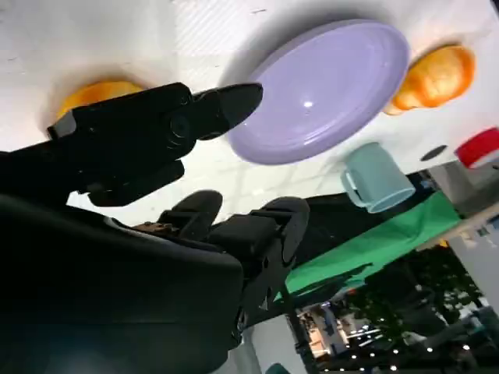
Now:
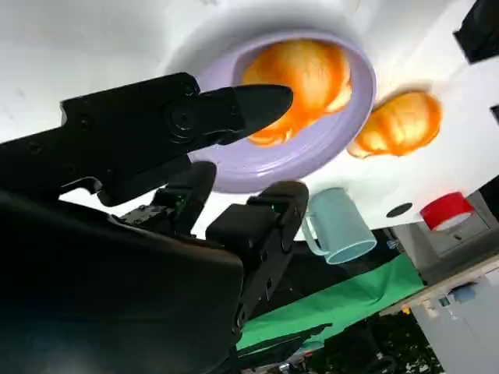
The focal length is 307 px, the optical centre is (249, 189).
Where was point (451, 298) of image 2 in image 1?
[490, 228]
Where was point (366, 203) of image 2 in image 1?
[401, 151]
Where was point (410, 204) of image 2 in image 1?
[444, 146]
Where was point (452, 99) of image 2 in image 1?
[486, 44]
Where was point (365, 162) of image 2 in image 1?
[399, 118]
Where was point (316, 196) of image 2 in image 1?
[355, 153]
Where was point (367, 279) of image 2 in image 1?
[404, 219]
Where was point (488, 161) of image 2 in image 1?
out of view
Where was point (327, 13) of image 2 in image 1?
out of view
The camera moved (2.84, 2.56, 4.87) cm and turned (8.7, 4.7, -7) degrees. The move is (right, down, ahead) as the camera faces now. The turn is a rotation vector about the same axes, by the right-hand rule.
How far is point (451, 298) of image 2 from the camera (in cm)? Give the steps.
Match in image 1: (490, 228)
Lens distortion: small
With the camera's turn undone = (490, 228) rotated by (-8.7, -4.7, 7) degrees = (451, 300)
Parallax in y = 300 - 298 = 2 px, too small to triangulate
Depth ~ 221.4 cm
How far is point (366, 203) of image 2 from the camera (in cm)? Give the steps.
Match in image 1: (401, 151)
Lens distortion: small
With the camera's turn undone = (401, 151) rotated by (-8.7, -4.7, 7) degrees = (371, 215)
Parallax in y = 215 - 203 = 12 px
Pixels from centre = 215 - 189 = 26 px
Depth = (focal length * move down - pixels from centre * move ahead) / parallax = (307 * 2.56 - 26 * 4.87) / 12 = (785.92 - 126.62) / 12 = 659.3 / 12 = 54.9 cm
